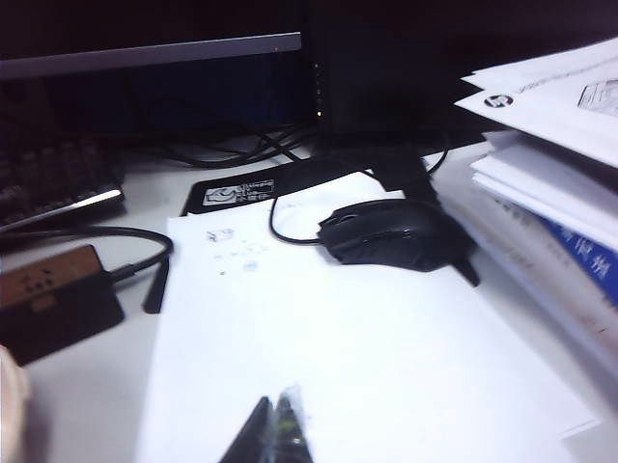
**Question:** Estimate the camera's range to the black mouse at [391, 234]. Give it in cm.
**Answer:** 34.3 cm

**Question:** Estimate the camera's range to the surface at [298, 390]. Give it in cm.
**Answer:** 26.0 cm

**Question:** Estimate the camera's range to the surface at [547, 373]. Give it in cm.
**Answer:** 25.8 cm

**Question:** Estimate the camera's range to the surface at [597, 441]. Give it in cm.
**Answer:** 22.3 cm

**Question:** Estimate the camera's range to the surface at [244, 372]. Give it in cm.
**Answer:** 27.3 cm

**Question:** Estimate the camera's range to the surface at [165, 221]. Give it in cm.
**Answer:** 43.3 cm

